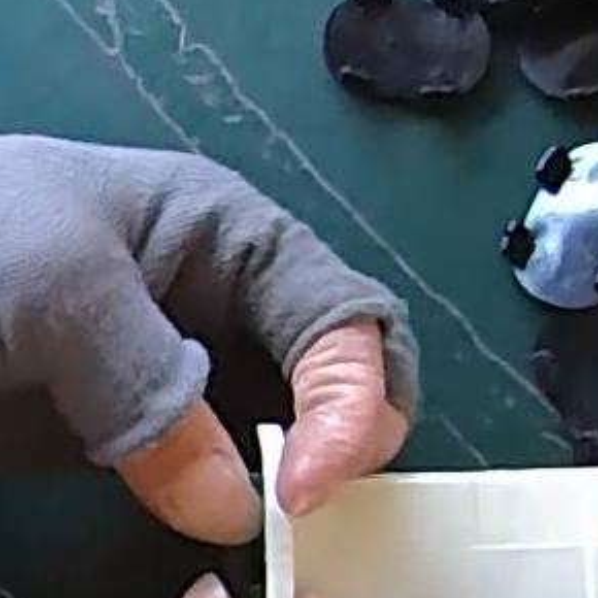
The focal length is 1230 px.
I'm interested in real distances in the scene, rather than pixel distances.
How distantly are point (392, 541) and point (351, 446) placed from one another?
2.8 centimetres

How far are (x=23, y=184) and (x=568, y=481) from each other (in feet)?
0.399

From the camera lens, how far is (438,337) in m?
0.309

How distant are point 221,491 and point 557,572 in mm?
70

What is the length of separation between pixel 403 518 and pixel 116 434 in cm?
6.0

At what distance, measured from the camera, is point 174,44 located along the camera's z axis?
12.83 inches

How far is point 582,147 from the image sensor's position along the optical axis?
311 mm

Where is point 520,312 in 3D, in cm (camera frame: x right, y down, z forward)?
(5.5, 0.3, 30.5)

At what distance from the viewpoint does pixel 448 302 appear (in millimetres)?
309

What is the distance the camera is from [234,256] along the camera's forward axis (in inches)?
9.52

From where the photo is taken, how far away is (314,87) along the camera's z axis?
32.2 cm

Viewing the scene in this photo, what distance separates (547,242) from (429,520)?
0.091 meters

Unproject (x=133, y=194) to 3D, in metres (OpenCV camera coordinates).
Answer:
(-0.032, -0.020, 0.239)

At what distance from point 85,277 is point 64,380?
0.061 ft

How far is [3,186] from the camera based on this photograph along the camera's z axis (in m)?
0.227

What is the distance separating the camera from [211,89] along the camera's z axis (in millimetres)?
322

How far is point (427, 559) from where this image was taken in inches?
9.58

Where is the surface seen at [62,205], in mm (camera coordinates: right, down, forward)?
(-43, -17, 225)
